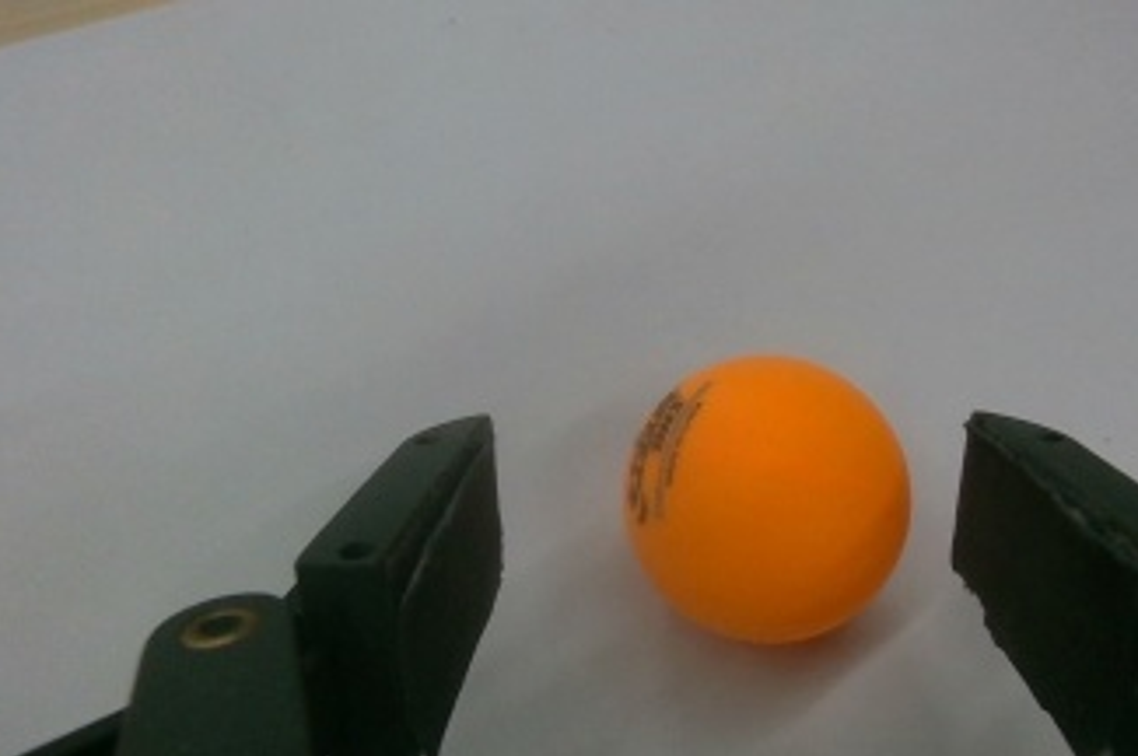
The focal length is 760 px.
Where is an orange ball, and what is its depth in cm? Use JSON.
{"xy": [768, 495], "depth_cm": 9.3}
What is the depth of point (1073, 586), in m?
0.074
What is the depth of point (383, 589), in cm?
6.5
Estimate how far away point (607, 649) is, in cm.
11.7
